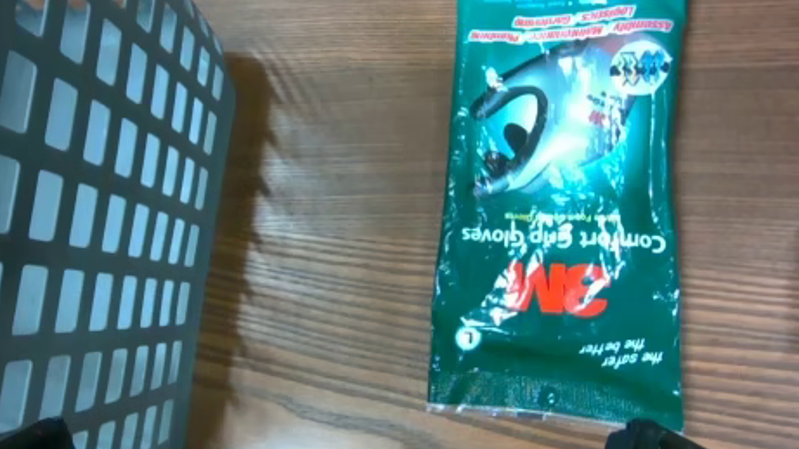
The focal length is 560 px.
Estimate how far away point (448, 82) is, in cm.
38.0
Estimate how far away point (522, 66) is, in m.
0.349
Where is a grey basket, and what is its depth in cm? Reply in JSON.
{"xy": [23, 103], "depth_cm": 19.8}
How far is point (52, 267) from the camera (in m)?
0.222
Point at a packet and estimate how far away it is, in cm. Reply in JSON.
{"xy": [558, 274], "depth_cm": 33.1}
